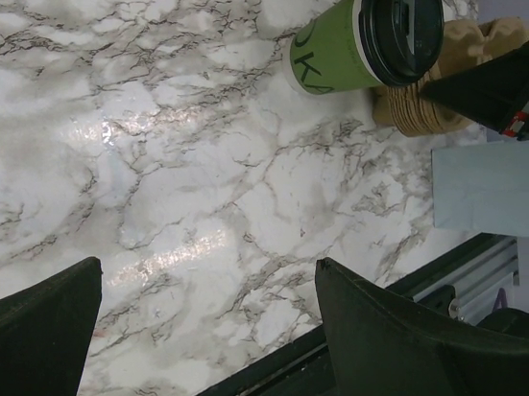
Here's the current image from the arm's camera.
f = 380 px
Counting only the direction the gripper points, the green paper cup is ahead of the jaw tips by 19.7 centimetres.
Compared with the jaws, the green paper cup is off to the right.
